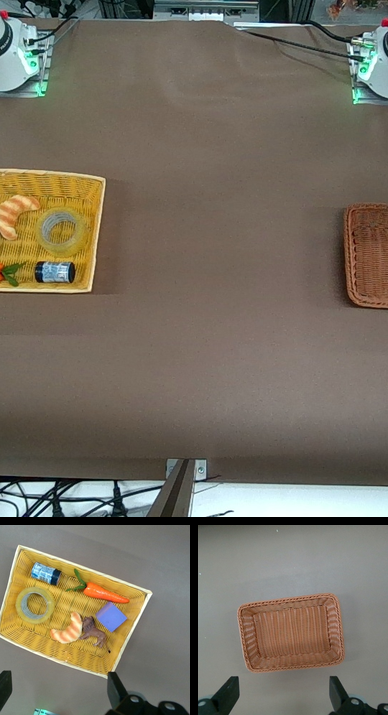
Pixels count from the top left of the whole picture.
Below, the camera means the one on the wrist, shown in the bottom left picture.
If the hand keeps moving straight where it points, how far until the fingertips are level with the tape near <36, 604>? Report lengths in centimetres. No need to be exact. Approx. 38 centimetres
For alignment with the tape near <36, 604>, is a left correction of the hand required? Yes
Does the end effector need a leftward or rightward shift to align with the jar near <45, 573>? Left
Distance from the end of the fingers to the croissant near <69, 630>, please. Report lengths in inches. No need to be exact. Approx. 14 inches
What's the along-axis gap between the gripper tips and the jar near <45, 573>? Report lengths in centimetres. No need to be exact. Approx. 32 centimetres
